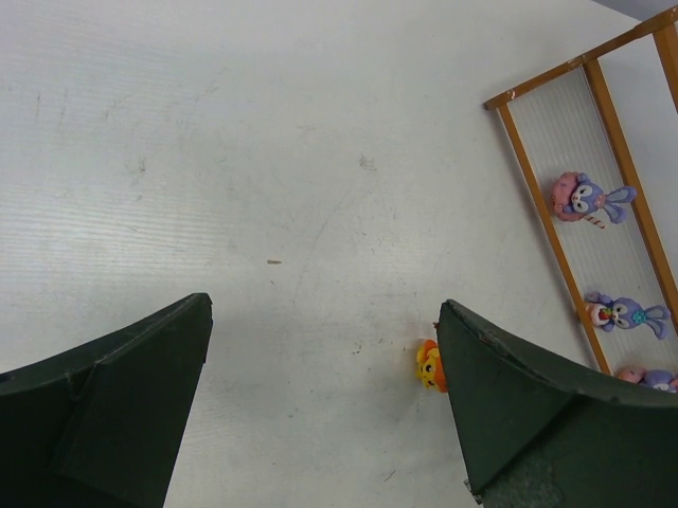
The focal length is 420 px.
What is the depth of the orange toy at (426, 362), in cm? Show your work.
Physical span ~ 4.4 cm
Edge pixels: (422, 342), (433, 388)
Span in the image = sqrt((433 - 422)**2 + (388 - 342)**2) = 47 px
Distance from the camera = focal length * physical span / span in the image = 420 * 4.4 / 47 = 39.3 cm
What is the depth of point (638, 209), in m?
0.538
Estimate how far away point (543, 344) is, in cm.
48.6
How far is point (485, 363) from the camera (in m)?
0.099
